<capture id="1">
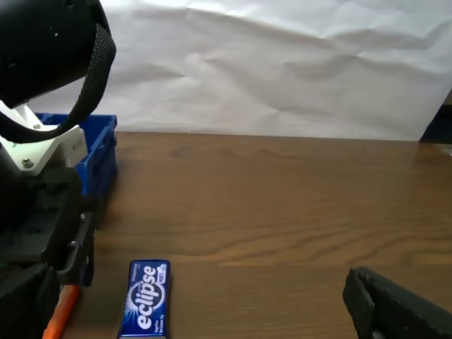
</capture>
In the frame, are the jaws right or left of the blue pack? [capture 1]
Right.
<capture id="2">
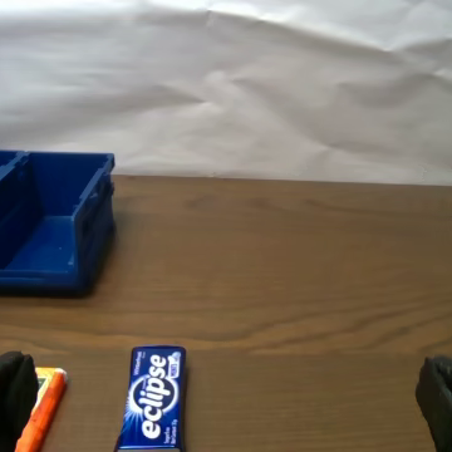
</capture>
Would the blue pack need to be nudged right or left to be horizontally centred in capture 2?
Right.
